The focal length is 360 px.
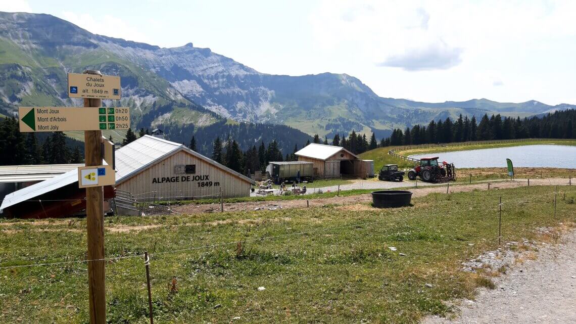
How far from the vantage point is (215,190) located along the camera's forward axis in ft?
122

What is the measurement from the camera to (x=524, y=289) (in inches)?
426

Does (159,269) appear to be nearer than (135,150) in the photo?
Yes

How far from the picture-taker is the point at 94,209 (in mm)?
6863

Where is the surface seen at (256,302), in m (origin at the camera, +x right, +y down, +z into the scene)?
(-0.84, 3.75, 9.56)

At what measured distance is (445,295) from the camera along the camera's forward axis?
33.2 ft

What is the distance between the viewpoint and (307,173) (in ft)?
196

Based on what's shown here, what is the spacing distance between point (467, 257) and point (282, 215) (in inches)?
494

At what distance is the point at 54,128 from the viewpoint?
21.3ft

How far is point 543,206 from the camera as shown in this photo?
23422mm

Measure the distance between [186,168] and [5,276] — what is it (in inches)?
1002

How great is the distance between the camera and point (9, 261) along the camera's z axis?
38.4 feet

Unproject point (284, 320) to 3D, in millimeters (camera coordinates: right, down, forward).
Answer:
(-80, 3841, 8695)

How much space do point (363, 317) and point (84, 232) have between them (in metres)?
13.8

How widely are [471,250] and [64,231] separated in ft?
58.4

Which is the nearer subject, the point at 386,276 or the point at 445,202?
the point at 386,276

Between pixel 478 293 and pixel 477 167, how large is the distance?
6868 centimetres

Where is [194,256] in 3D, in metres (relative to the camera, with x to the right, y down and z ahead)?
(-3.40, 3.43, 12.98)

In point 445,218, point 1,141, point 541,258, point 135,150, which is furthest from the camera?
point 1,141

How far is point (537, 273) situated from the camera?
12.1m

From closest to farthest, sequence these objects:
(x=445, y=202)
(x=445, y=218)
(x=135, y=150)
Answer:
1. (x=445, y=218)
2. (x=445, y=202)
3. (x=135, y=150)

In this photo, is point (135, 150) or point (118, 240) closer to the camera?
point (118, 240)

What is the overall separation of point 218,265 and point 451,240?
34.0 ft
